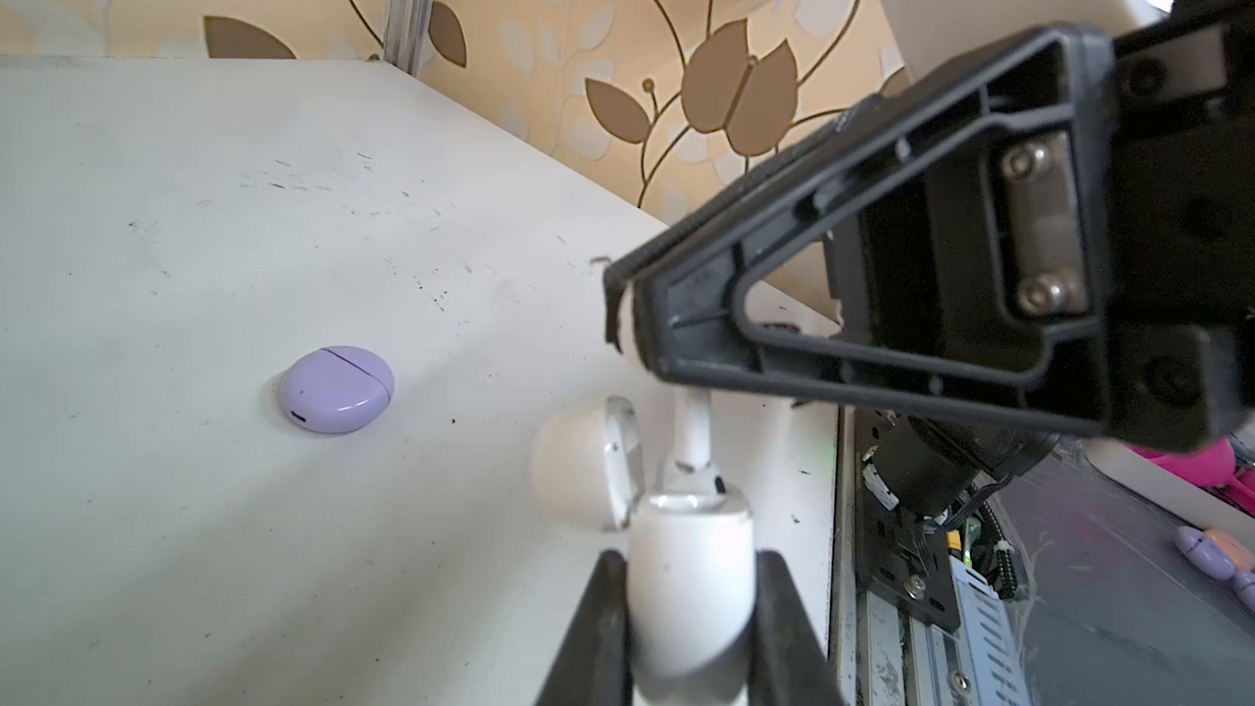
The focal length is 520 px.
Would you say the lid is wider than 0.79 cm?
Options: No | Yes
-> Yes
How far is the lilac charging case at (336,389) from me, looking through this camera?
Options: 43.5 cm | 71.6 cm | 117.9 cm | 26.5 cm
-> 26.5 cm
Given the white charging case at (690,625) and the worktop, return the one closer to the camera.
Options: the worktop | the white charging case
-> the white charging case
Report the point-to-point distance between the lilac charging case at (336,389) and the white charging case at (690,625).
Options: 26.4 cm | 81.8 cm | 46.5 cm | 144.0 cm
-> 26.4 cm
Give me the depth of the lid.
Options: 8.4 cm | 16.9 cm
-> 8.4 cm
